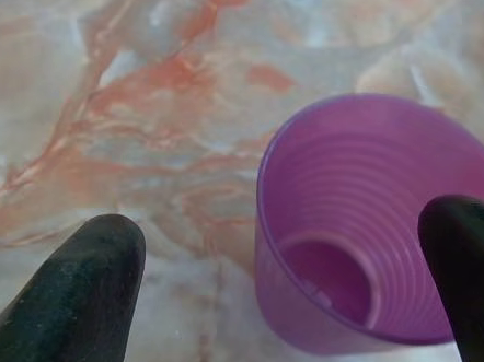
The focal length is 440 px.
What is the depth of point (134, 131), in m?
0.23
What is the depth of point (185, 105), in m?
0.24
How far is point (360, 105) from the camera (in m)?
0.14
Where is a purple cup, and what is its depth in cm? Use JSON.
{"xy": [382, 220], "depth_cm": 17.0}
